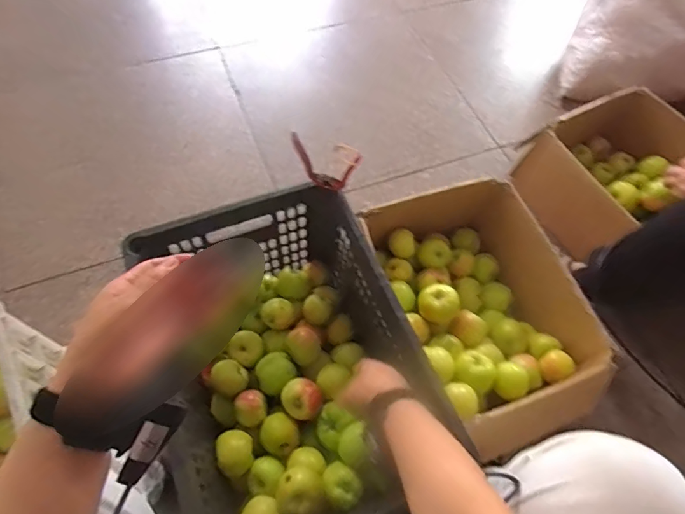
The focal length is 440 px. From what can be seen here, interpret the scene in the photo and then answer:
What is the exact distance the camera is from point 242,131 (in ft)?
3.716

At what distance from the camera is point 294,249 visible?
0.864m

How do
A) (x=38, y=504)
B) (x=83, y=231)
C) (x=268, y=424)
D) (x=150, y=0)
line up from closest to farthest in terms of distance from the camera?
(x=38, y=504)
(x=268, y=424)
(x=83, y=231)
(x=150, y=0)

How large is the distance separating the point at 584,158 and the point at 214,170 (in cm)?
92.1

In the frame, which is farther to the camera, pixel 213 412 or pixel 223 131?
pixel 223 131

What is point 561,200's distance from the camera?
0.955m

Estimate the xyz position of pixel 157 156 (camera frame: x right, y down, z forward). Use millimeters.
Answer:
(-473, -257, 1112)

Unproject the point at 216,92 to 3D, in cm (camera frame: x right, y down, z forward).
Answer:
(-34.7, -45.3, 120.0)

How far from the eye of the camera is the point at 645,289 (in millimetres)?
692

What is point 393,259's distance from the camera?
87.7 cm

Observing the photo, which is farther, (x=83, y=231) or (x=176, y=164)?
(x=176, y=164)

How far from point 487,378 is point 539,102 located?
90.7cm

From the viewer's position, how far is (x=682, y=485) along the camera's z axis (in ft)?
1.276

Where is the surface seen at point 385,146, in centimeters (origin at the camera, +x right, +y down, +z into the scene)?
(11.2, -28.5, 112.6)

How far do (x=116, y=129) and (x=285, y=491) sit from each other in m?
0.996

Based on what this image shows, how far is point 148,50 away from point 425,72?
35.55 inches

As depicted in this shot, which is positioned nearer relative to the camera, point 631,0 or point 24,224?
point 24,224

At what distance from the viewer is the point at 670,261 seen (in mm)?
659

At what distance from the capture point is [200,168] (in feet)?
3.605

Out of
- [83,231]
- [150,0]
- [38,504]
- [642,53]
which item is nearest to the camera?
[38,504]

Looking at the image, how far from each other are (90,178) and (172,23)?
639 millimetres

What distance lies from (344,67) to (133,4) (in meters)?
0.733

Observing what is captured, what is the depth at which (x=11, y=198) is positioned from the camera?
101.7 centimetres
